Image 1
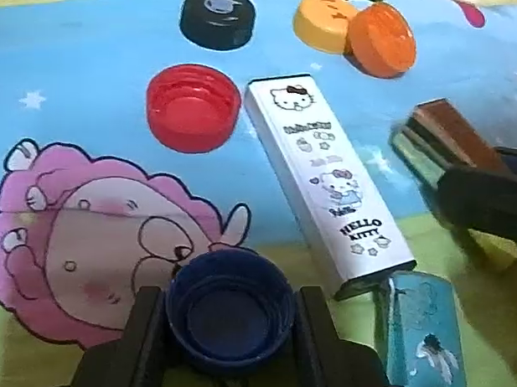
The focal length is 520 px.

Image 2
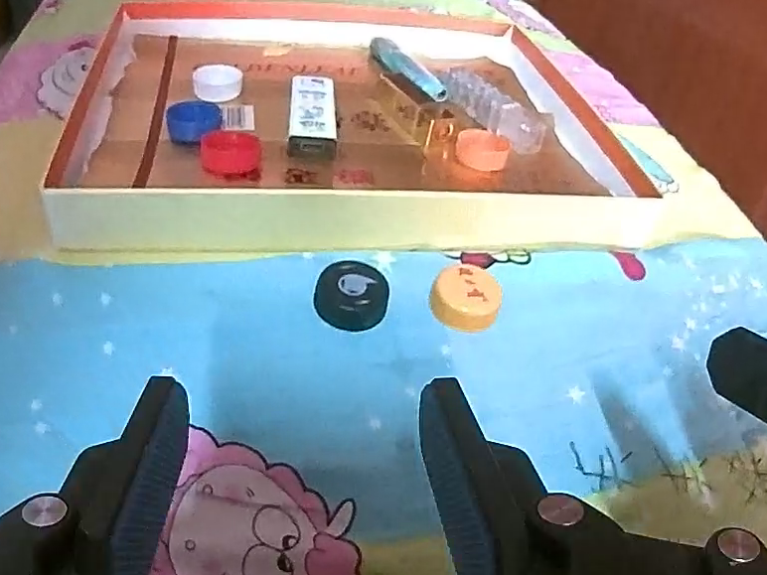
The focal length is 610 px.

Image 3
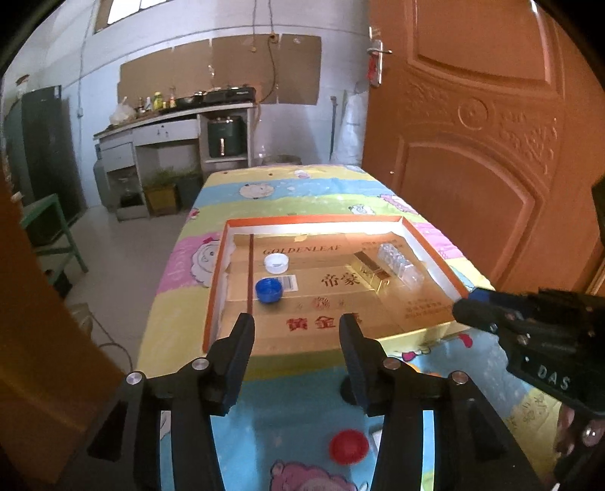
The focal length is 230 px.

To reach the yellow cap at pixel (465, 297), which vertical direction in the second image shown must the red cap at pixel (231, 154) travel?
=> Down.
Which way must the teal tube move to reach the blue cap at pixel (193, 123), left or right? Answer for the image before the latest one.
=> Left.
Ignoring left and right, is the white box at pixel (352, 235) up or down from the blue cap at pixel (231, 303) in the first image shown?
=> Up.
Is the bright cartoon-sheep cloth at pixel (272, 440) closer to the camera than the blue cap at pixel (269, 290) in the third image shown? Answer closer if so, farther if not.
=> Closer.
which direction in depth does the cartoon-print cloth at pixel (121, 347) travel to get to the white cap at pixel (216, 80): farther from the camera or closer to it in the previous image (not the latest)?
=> Farther.
